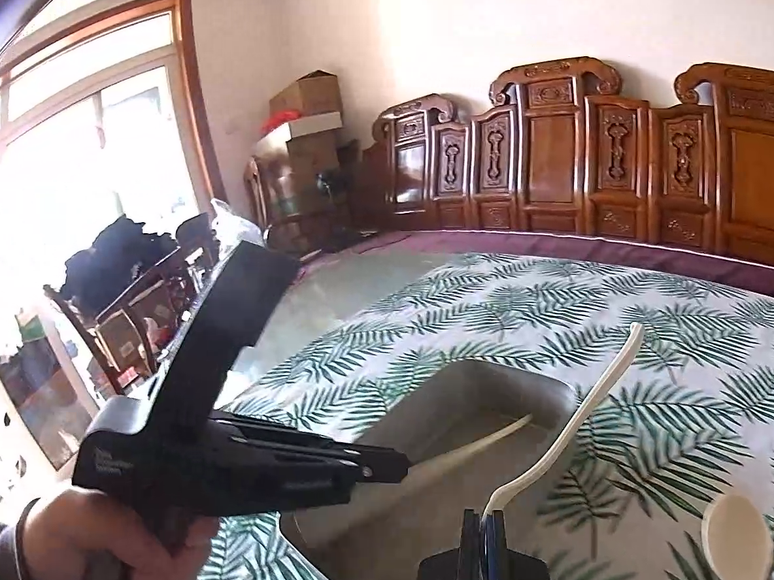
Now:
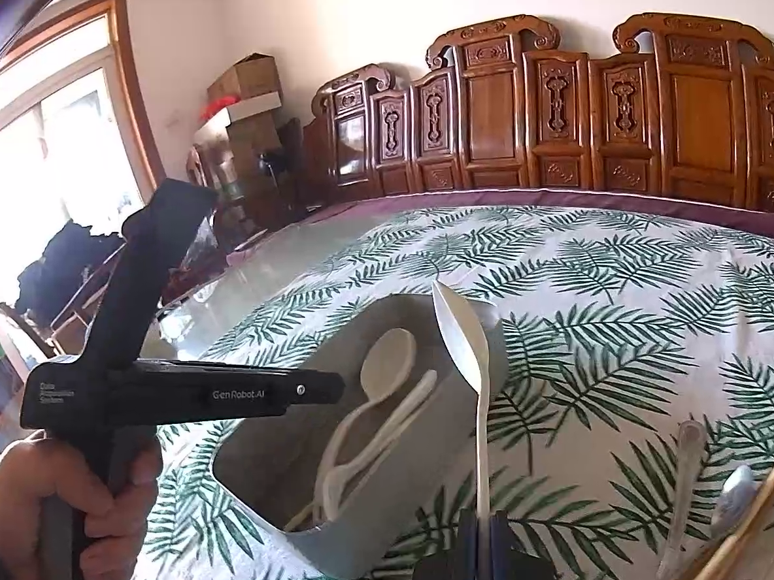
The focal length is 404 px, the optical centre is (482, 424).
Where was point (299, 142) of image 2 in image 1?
[358, 165]
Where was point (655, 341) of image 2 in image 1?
[714, 427]
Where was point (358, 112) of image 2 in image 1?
[419, 141]
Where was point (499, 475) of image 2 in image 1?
[563, 557]
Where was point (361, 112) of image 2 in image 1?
[422, 141]
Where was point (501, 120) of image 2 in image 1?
[560, 163]
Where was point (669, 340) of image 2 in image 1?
[727, 427]
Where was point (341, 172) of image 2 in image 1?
[398, 199]
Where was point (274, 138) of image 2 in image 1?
[334, 158]
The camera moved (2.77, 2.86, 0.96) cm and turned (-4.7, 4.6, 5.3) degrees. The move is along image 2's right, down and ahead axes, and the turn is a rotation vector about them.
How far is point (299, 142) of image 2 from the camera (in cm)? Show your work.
Match in image 1: (358, 165)
Lens distortion: too large to triangulate
Depth: about 149.5 cm
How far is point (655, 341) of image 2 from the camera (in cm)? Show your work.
Match in image 1: (714, 427)
Lens distortion: too large to triangulate
Depth: about 30.5 cm
